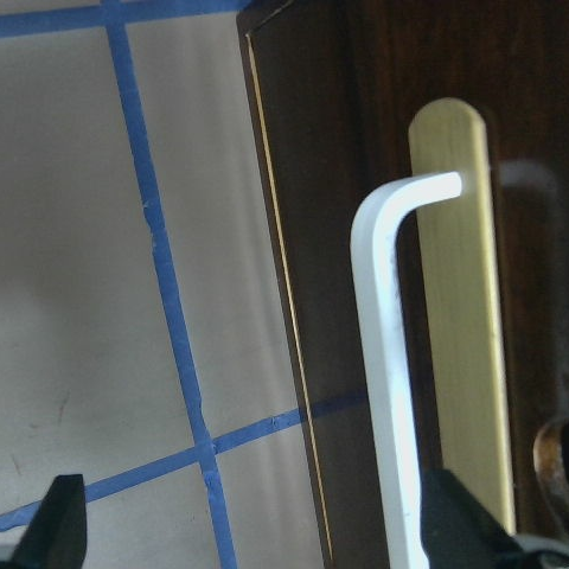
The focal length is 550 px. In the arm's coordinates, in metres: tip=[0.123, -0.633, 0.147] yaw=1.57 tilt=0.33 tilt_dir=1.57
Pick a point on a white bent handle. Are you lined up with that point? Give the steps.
White bent handle: pixel (387, 206)
Going straight down, the gripper lands at: (143, 362)
Error right in the picture ≈ 0.040 m
Error up in the picture ≈ 0.079 m
Picture right, in the arm's axes = (cos(yaw), sin(yaw)) = (cos(1.57), sin(1.57)) = (0.001, 1.000)
Picture up, in the arm's axes = (-sin(yaw), cos(yaw)) = (-1.000, 0.001)
Move = error right · picture right + error up · picture up = 0.040 · (0.001, 1.000) + 0.079 · (-1.000, 0.001) = (-0.079, 0.040) m
Target = tip + move = (0.123, -0.633) + (-0.079, 0.040) = (0.044, -0.593) m
Distance to move = √((-0.079)² + 0.040²) = 0.089 m
Lined up (within 0.02 m)? 0.089 ≥ 0.02, so no
